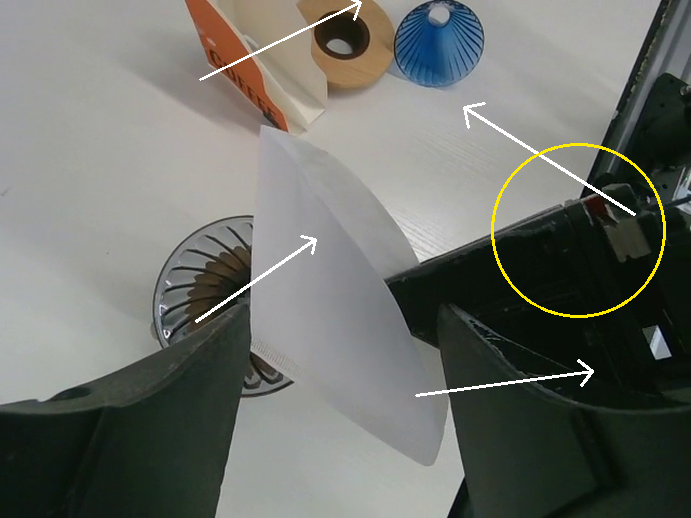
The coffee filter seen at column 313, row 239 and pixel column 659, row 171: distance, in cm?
52.5 cm
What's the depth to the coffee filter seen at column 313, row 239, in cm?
15.8 cm
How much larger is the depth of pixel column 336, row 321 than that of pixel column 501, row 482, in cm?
7.6 cm
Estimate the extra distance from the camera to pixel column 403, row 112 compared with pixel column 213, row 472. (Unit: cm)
36.6 cm
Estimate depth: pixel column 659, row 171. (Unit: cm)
50.0 cm
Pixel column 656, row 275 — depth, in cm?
9.8 cm
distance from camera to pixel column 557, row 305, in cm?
12.9 cm
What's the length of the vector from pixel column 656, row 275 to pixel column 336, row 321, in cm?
10.6 cm
